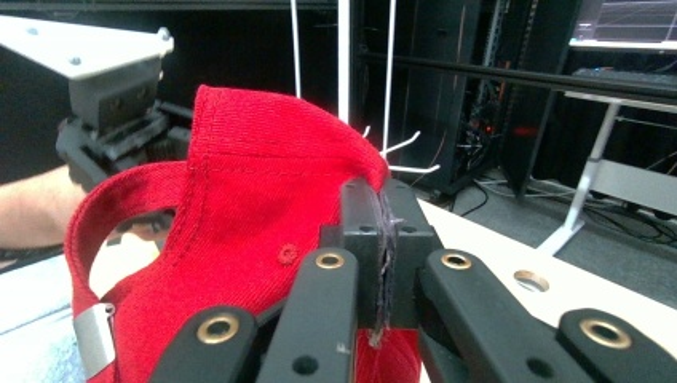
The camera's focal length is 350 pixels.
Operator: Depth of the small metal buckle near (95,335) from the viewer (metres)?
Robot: I'd say 0.096 metres.
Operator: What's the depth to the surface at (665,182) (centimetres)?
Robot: Roughly 138.4 centimetres from the viewpoint.
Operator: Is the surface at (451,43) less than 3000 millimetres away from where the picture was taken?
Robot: yes
